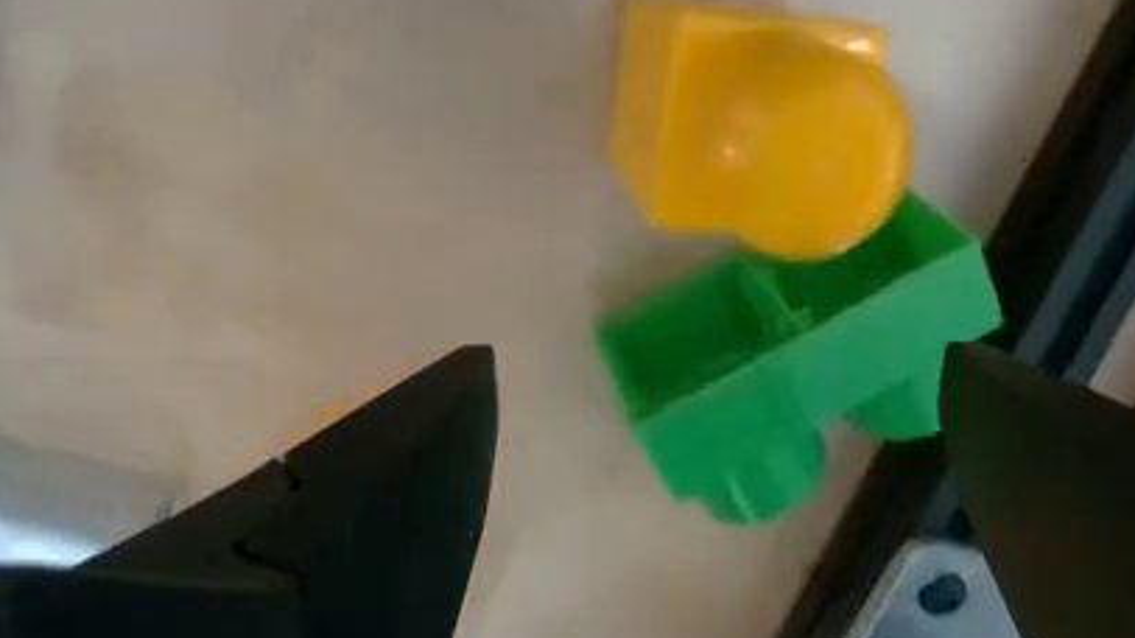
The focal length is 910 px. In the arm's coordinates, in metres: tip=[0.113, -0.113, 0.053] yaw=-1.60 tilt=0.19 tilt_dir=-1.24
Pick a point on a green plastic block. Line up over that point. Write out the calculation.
Green plastic block: pixel (795, 365)
Where the gripper would land: (630, 233)
Error right in the picture ≈ 0.021 m
Error up in the picture ≈ -0.014 m
Picture right, in the arm's axes = (cos(yaw), sin(yaw)) = (cos(-1.60), sin(-1.60)) = (-0.029, -1.000)
Picture up, in the arm's axes = (-sin(yaw), cos(yaw)) = (1.000, -0.029)
Move = error right × picture right + error up × picture up = 0.021 × (-0.029, -1.000) + (-0.014) × (1.000, -0.029) = (-0.015, -0.021) m
Target = tip + move = (0.113, -0.113) + (-0.015, -0.021) = (0.098, -0.134) m
Distance to move = √((-0.015)² + (-0.021)²) = 0.026 m
Lined up before the move (within 0.02 m)? 0.026 ≥ 0.02, so no
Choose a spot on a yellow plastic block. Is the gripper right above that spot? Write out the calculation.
Yellow plastic block: pixel (756, 130)
Where the gripper would land: (630, 233)
Error right in the picture ≈ 0.009 m
Error up in the picture ≈ 0.027 m
Picture right, in the arm's axes = (cos(yaw), sin(yaw)) = (cos(-1.60), sin(-1.60)) = (-0.029, -1.000)
Picture up, in the arm's axes = (-sin(yaw), cos(yaw)) = (1.000, -0.029)
Move = error right × picture right + error up × picture up = 0.009 × (-0.029, -1.000) + 0.027 × (1.000, -0.029) = (0.027, -0.010) m
Target = tip + move = (0.113, -0.113) + (0.027, -0.010) = (0.140, -0.123) m
Distance to move = √(0.027² + (-0.010)²) = 0.029 m
Lined up (within 0.02 m)? 0.029 ≥ 0.02, so no
